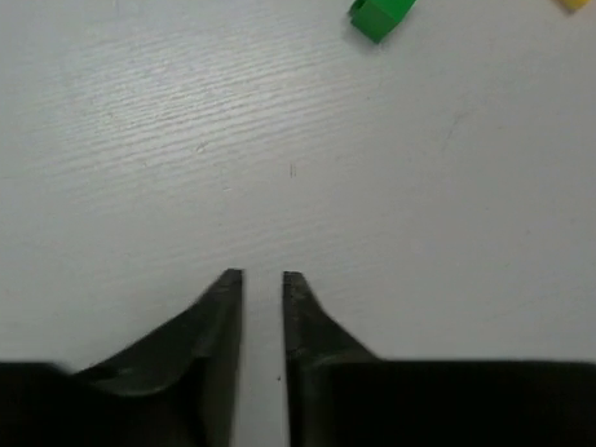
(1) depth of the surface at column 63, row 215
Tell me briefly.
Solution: Maybe 248 millimetres.
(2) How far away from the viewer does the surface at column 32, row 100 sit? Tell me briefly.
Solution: About 243 millimetres from the camera.
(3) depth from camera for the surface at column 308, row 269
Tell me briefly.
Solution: Estimated at 274 millimetres.
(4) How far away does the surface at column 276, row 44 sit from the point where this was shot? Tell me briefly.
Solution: 267 millimetres, roughly.
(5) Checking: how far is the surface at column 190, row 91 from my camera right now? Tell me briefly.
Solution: Roughly 258 millimetres.
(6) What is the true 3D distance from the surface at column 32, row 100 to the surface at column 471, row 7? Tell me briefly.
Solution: 240 millimetres or so.
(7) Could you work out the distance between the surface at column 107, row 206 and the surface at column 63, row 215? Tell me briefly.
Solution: Approximately 22 millimetres.
